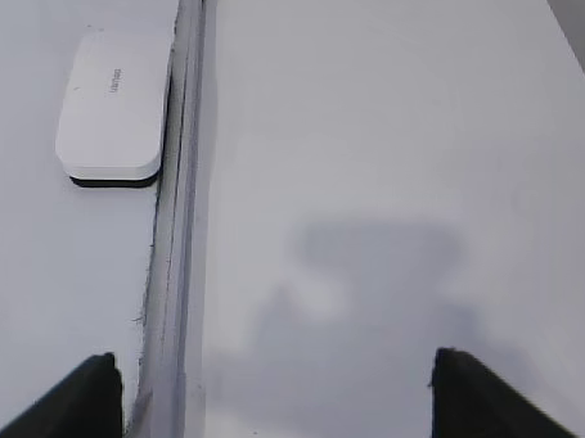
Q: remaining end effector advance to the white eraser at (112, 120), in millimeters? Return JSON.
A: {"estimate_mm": 289}
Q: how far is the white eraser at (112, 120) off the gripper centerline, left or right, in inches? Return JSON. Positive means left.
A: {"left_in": 3.7}
